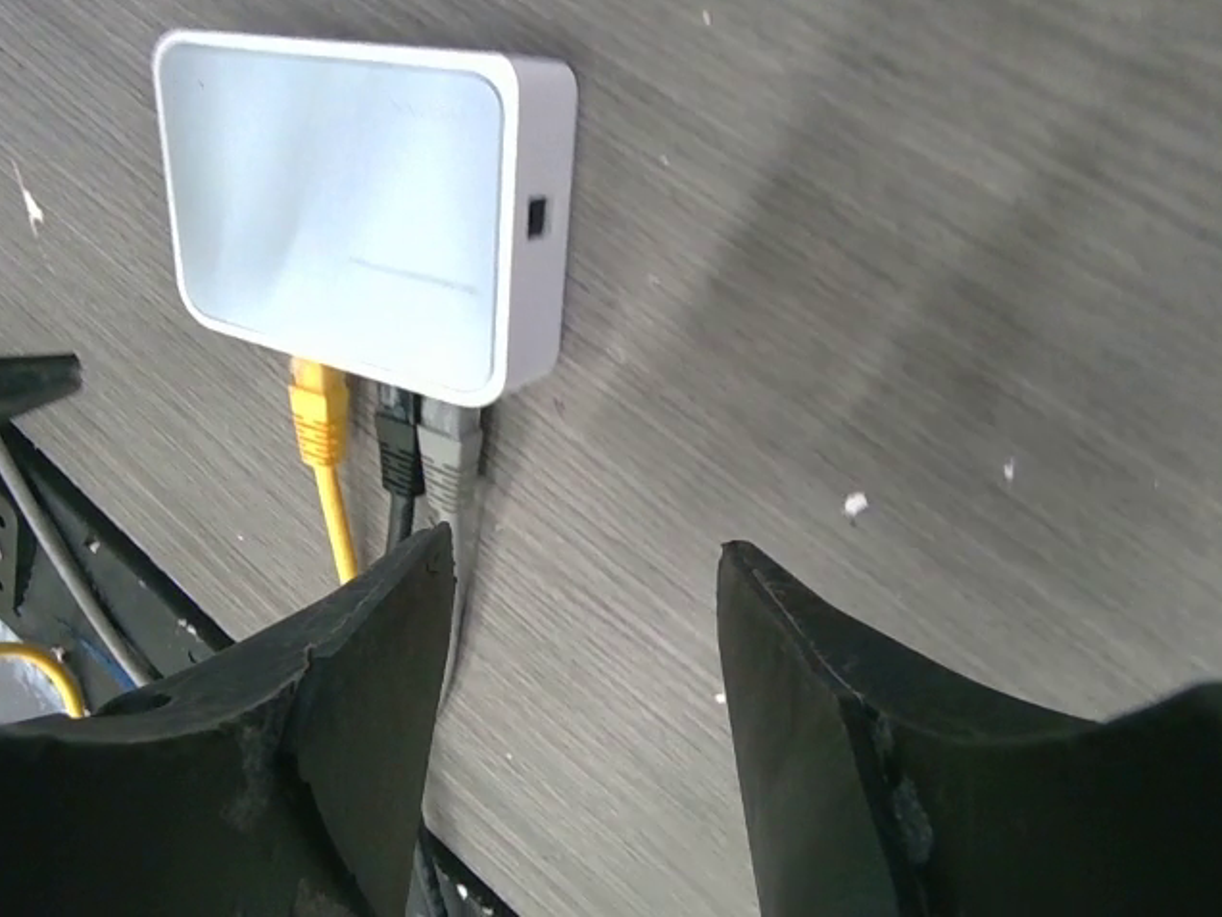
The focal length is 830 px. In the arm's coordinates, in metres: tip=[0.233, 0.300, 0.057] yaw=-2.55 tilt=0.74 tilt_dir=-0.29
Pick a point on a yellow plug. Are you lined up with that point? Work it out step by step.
Yellow plug: pixel (319, 393)
Going straight down, the gripper lands at: (678, 478)
Error right in the picture ≈ -0.093 m
Error up in the picture ≈ 0.011 m
Picture right, in the arm's axes = (cos(yaw), sin(yaw)) = (cos(-2.55), sin(-2.55)) = (-0.830, -0.558)
Picture up, in the arm's axes = (-sin(yaw), cos(yaw)) = (0.558, -0.830)
Move = error right × picture right + error up × picture up = -0.093 × (-0.830, -0.558) + 0.011 × (0.558, -0.830) = (0.083, 0.043) m
Target = tip + move = (0.233, 0.300) + (0.083, 0.043) = (0.316, 0.343) m
Distance to move = √(0.083² + 0.043²) = 0.093 m
Lined up (within 0.02 m)? 0.093 ≥ 0.02, so no
